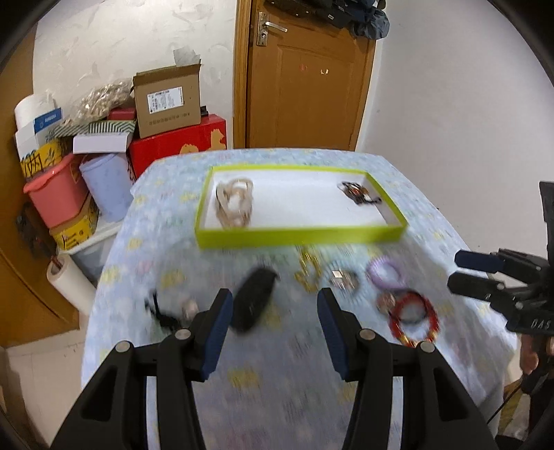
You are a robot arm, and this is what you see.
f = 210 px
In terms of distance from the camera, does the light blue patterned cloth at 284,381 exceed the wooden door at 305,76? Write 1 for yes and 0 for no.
0

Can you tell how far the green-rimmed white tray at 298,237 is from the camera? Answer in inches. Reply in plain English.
Approximately 9.6 inches.

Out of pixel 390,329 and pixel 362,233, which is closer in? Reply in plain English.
Going with pixel 390,329.

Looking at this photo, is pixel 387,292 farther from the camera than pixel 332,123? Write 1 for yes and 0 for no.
0

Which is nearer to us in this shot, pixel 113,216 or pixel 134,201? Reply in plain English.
I'd say pixel 134,201.

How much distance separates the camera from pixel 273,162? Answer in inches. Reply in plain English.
16.4 inches from the camera.

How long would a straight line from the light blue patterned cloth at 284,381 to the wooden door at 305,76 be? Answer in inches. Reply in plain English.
I get 46.8 inches.

